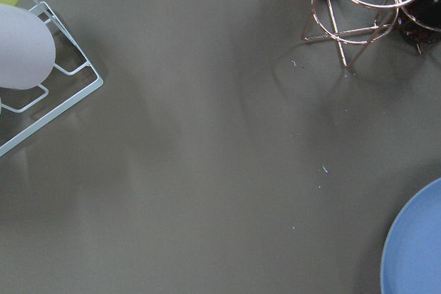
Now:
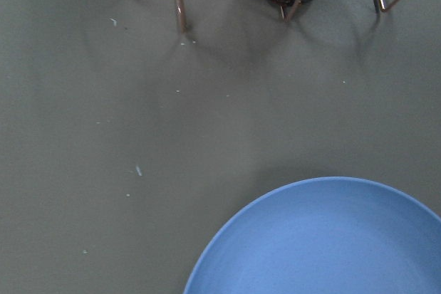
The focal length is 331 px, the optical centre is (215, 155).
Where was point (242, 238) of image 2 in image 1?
[412, 215]
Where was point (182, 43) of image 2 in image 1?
[345, 76]
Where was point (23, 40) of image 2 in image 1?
[231, 80]
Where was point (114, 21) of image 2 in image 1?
[294, 62]
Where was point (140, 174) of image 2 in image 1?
[326, 171]
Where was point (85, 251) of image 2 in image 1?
[292, 228]
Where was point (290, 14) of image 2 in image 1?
[426, 50]
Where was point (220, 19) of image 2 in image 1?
[371, 56]
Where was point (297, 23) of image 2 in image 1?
[430, 56]
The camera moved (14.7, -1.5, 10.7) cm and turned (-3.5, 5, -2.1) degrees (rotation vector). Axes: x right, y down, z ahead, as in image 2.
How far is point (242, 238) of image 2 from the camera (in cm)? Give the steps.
Same point in image 1: (412, 215)
Lens distortion: small
Without the rotation = (412, 215) rotated by (3.5, -5, 2.1) degrees = (371, 198)
Parallax in x = 371 - 242 = 129 px
Pixels from centre = 371 - 215 = 156 px
Depth = (focal length × move right - pixels from centre × move ahead) / parallax = (331 × 14.7 - 156 × 10.7) / 129 = (4865.7 - 1669.2) / 129 = 3196.5 / 129 = 24.8 cm
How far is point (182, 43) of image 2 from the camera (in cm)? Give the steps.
Same point in image 1: (345, 76)
Lens distortion: small
Without the rotation = (345, 76) rotated by (3.5, -5, 2.1) degrees = (318, 61)
Parallax in x = 318 - 182 = 136 px
Pixels from centre = 318 - 215 = 103 px
Depth = (focal length × move right - pixels from centre × move ahead) / parallax = (331 × 14.7 - 103 × 10.7) / 136 = (4865.7 - 1102.1) / 136 = 3763.6 / 136 = 27.7 cm
